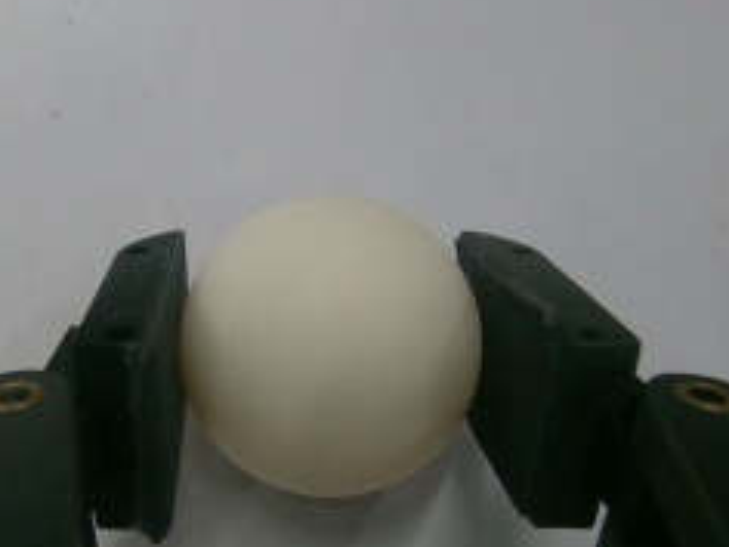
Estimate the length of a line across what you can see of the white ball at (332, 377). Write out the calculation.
Real size ≈ 3.4 cm
Edge pixels: (332, 199), (332, 496)
Size in pixels = 496 - 199 = 297 px
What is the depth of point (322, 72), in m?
0.14
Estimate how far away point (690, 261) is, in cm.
13.2
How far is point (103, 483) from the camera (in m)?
0.08
